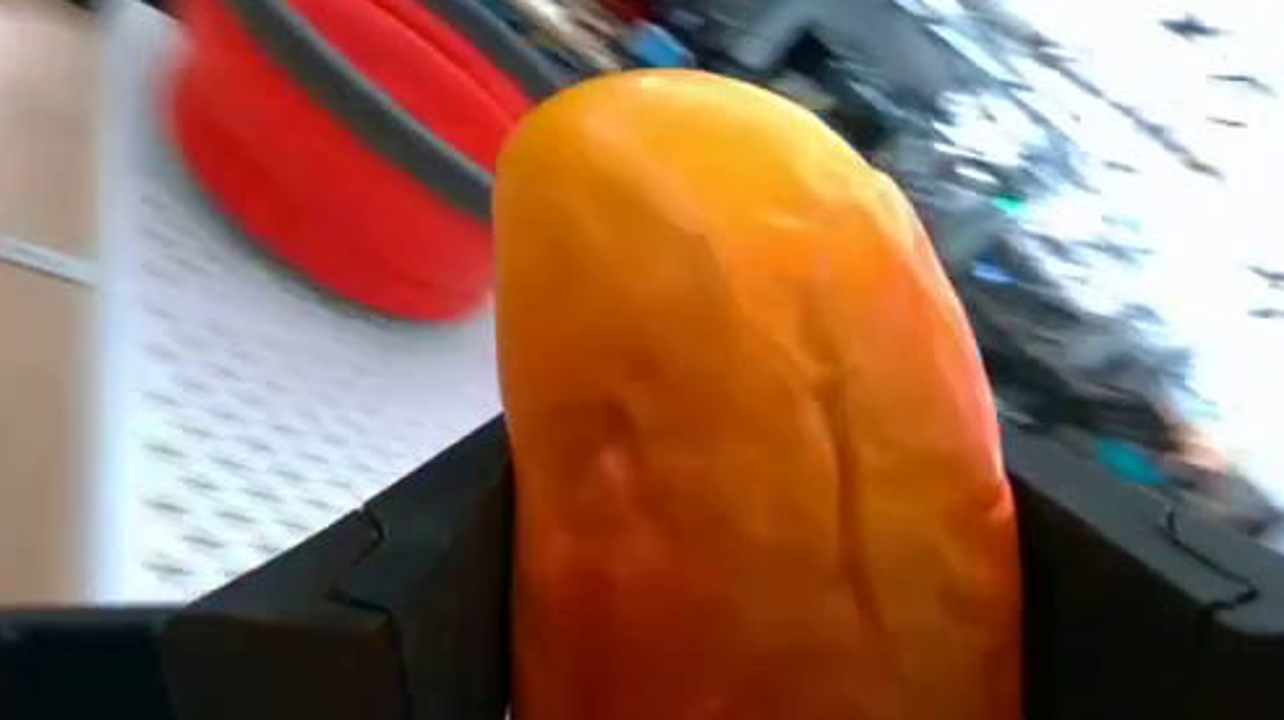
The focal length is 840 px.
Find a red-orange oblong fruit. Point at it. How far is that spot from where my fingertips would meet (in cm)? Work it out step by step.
Where the fingertips would meet: at (729, 436), depth ≈ 10.9 cm
Red-orange oblong fruit: at (750, 418), depth ≈ 7.1 cm
Forward = object depth - fingertip depth = 7.1 - 10.9 = -3.8 cm
Right of the fingertips ≈ -0.2 cm
Down from the fingertips ≈ -0.8 cm
Distance = √(forward² + right² + down²) = √((-3.8)² + (-0.2)² + (-0.8)²) = 3.9 cm
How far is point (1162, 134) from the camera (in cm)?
404.0
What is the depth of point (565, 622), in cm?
7.2
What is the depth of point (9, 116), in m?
0.439
